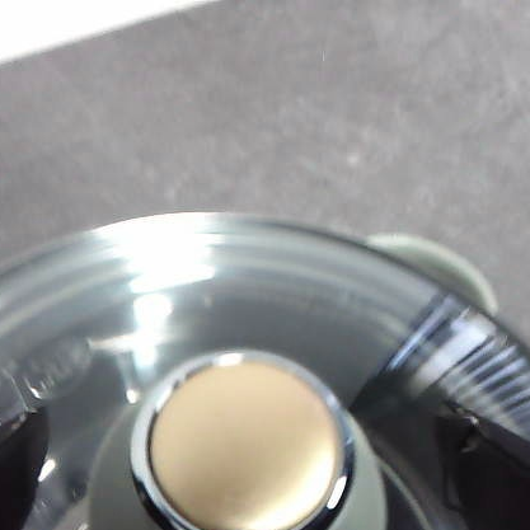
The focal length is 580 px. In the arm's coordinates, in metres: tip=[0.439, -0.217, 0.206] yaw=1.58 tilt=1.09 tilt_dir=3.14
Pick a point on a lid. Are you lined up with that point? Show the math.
Lid: pixel (70, 337)
Going straight down, the gripper lands at: (244, 422)
Offset right in the picture ≈ -0.063 m
Offset up in the picture ≈ 0.066 m
Picture right, in the arm's axes = (cos(yaw), sin(yaw)) = (cos(1.58), sin(1.58)) = (-0.009, 1.000)
Picture up, in the arm's axes = (-sin(yaw), cos(yaw)) = (-1.000, -0.009)
Move = offset right × picture right + offset up × picture up = -0.063 × (-0.009, 1.000) + 0.066 × (-1.000, -0.009) = (-0.065, -0.064) m
Goal = tip + move = (0.439, -0.217) + (-0.065, -0.064) = (0.374, -0.281) m
Length of the move = √((-0.065)² + (-0.064)²) = 0.091 m
Lined up (within 0.02 m)? 0.091 ≥ 0.02, so no
